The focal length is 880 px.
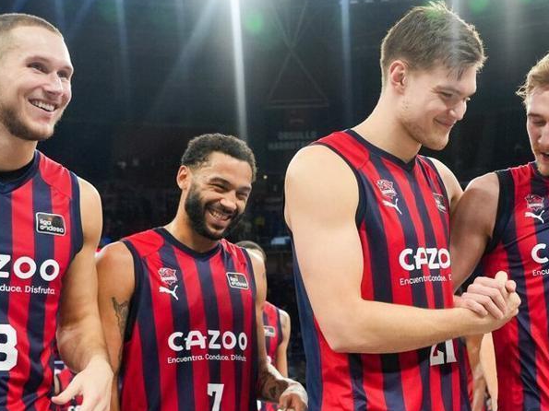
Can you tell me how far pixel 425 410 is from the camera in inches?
100

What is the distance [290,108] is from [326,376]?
2069 cm

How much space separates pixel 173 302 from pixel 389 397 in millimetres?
1159

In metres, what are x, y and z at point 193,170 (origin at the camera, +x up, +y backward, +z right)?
(0.15, -3.70, -0.33)

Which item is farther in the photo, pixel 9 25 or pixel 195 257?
pixel 195 257

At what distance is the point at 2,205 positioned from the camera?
110 inches

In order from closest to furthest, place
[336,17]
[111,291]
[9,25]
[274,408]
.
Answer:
[9,25] < [111,291] < [274,408] < [336,17]

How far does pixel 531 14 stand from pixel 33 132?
20.5 metres

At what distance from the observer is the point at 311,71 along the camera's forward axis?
23140mm

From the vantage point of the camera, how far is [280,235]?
22.2 metres

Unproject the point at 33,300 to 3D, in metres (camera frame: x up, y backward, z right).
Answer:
(-0.29, -2.72, -0.73)

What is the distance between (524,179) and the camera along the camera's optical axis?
3.06m

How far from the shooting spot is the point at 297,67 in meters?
23.0

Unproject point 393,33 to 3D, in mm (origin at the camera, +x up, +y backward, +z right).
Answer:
(538, -2761, 373)

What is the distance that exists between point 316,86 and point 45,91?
67.1ft

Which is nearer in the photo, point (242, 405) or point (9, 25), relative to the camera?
point (9, 25)

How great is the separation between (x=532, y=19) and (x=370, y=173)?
2033 cm

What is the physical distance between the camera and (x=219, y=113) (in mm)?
23022

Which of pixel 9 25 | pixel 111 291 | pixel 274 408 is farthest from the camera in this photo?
pixel 274 408

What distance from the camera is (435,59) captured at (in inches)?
104

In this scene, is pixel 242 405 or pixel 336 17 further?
pixel 336 17

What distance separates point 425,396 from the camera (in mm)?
2566

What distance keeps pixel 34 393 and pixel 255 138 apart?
20.6 m
